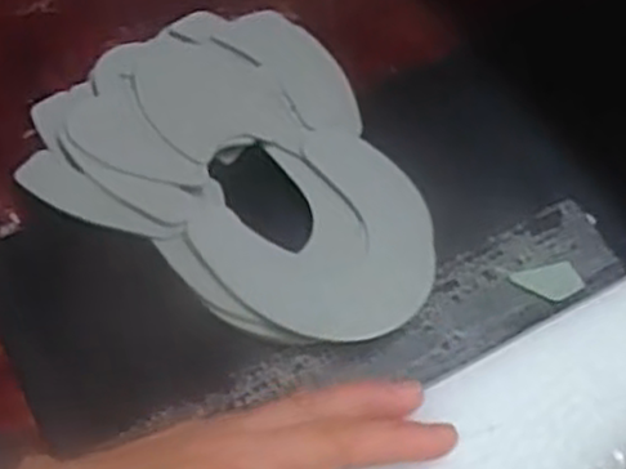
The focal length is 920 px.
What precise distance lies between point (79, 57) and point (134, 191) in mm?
102

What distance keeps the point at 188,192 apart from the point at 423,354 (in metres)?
0.13

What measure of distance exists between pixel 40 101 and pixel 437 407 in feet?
0.83

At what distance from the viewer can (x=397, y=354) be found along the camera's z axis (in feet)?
1.28

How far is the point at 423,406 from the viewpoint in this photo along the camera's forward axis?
13.10 inches

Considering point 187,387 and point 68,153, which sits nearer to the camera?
point 187,387

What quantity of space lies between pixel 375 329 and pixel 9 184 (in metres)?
0.19

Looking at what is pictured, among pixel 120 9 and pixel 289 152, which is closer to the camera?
pixel 289 152

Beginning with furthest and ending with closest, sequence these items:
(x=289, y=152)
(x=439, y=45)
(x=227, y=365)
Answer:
(x=439, y=45) → (x=289, y=152) → (x=227, y=365)

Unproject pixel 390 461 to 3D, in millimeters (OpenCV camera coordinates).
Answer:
(27, 79, 317)

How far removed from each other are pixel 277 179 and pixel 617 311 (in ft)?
0.53

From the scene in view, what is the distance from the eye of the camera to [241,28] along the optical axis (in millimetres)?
480

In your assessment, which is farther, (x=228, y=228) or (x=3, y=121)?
(x=3, y=121)

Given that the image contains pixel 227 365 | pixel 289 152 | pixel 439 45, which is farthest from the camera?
pixel 439 45

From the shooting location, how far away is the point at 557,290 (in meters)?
0.41

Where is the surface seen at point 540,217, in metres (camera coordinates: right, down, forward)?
(0.105, -0.008, 0.422)

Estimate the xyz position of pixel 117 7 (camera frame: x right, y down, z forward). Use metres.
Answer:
(-0.102, -0.119, 0.497)

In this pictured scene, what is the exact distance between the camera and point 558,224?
1.378 ft

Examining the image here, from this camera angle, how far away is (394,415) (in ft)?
1.06

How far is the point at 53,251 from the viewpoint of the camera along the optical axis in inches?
16.43

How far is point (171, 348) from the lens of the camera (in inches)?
15.45

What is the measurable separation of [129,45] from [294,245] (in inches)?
5.91

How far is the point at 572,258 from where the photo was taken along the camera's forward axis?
41.3cm
